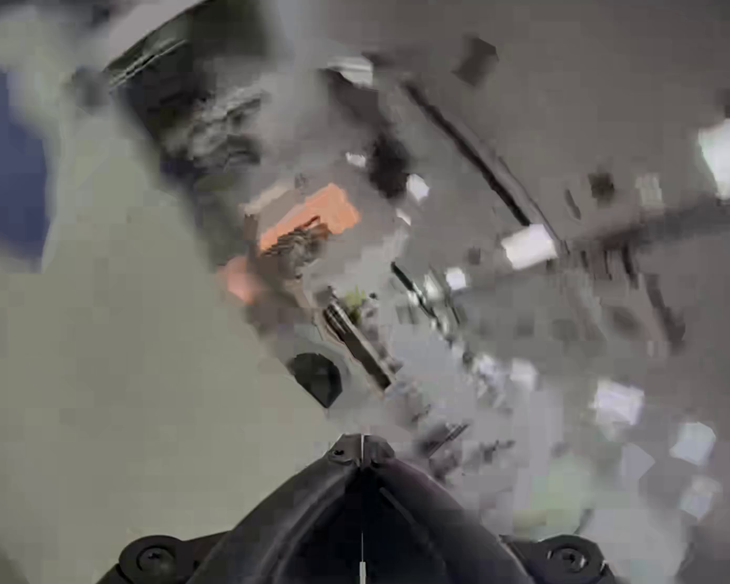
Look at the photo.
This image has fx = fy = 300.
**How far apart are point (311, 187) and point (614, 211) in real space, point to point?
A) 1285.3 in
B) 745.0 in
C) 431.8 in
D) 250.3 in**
D) 250.3 in

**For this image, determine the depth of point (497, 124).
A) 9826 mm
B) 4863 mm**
B) 4863 mm

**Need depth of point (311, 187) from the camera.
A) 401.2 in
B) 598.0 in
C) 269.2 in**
C) 269.2 in

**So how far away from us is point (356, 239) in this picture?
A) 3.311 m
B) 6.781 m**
B) 6.781 m

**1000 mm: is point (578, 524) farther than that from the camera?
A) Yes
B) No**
A) Yes

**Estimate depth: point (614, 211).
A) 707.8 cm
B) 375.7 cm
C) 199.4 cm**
B) 375.7 cm

